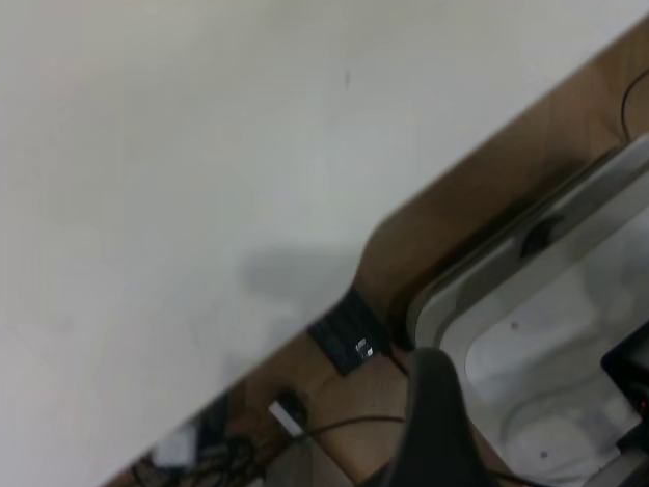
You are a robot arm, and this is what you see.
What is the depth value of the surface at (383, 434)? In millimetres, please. ~1345 mm
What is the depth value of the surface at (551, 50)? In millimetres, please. ~416 mm
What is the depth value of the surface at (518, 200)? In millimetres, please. ~1355 mm
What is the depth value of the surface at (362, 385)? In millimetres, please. ~1334 mm
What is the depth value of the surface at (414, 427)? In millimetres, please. ~96 mm
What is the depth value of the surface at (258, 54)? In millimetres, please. ~409 mm
